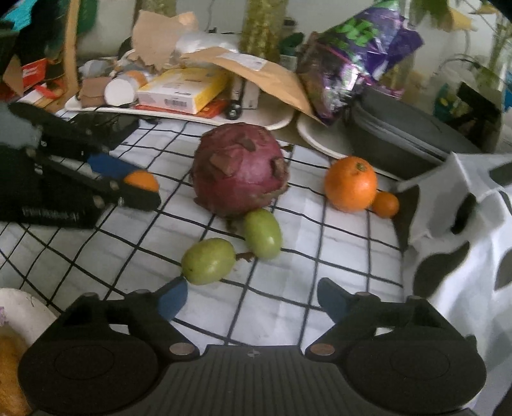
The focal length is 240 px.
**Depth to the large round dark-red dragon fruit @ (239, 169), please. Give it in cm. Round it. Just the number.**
16

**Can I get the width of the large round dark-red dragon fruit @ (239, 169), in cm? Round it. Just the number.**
8

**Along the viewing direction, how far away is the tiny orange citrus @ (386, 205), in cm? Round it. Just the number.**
21

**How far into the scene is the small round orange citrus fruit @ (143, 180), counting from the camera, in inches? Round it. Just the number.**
7

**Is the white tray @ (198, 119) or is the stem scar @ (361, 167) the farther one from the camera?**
white tray

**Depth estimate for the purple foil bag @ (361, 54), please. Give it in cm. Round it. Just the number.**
23

